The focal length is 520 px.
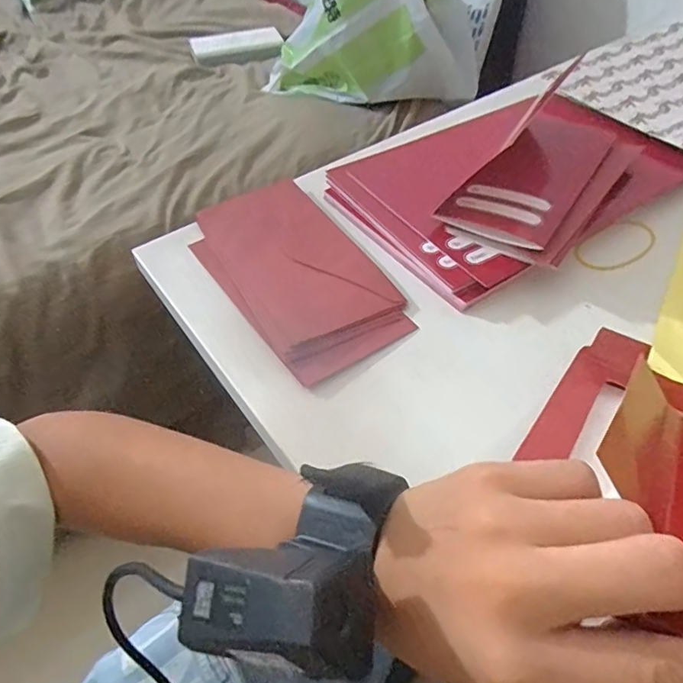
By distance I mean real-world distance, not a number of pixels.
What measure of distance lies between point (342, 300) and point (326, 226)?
6.4 centimetres

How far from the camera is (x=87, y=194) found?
680mm

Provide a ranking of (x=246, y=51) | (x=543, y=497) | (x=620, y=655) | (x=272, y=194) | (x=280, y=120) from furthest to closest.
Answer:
(x=246, y=51), (x=280, y=120), (x=272, y=194), (x=543, y=497), (x=620, y=655)

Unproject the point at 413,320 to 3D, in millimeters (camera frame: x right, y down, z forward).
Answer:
(51, -15, 369)

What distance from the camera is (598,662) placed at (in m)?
0.138

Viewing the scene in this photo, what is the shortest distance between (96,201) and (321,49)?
383 millimetres

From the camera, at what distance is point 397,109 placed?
0.782 metres

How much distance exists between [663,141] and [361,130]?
0.426m

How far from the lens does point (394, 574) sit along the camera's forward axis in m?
0.177

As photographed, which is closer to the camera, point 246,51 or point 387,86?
point 387,86

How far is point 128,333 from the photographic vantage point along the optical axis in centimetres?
61.6

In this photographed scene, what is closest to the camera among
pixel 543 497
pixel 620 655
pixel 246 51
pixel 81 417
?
pixel 620 655

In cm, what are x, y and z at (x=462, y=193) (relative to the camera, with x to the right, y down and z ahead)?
(9.4, -11.6, 40.8)

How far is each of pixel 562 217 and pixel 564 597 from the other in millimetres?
309

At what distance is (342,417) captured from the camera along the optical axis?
0.328 m

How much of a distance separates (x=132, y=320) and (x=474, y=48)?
639mm

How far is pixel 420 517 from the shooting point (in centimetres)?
18.0

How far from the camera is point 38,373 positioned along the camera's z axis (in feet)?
1.900

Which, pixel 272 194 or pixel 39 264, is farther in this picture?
pixel 39 264

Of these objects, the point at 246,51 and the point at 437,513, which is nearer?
the point at 437,513

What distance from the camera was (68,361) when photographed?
0.594 meters

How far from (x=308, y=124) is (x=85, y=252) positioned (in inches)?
14.07

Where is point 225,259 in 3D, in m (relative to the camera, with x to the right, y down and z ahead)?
(-0.092, -0.065, 0.409)
